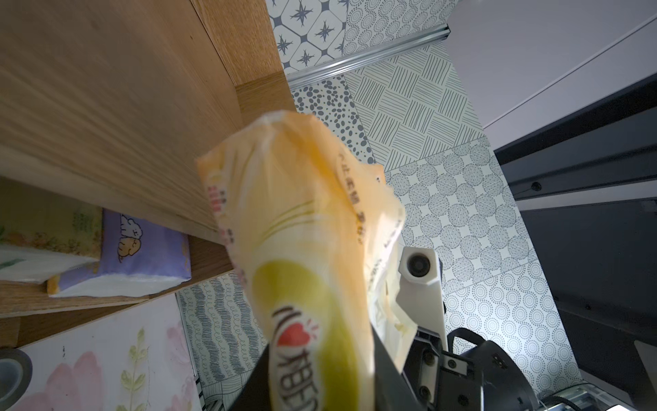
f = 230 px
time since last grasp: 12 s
I'd like to know how much farther point (462, 141) is than point (112, 341) from where the camera is. Reply in plain English.
by 30.0 cm

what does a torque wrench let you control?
it lets you control how tightly a bolt or nut is turned.

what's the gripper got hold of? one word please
package

In the actual world, point (509, 257) is how far from point (112, 341)? Reply in plain English.
The distance is about 91.2 cm.

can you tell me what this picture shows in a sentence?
a robot gripper holds up a soft plastic package beside a wooden shelf, with a patterned tile floor below.

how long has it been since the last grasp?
12 seconds

Work out how far the lavender pack @ (142, 249) is from the camera's viewpoint. Reply in plain English.
Roughly 20.3 cm from the viewpoint.

how far away is point (428, 231) from the camera in this shot
Reply in plain English.
65.2 cm or so.

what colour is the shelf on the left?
the shelf is a light wood brown.

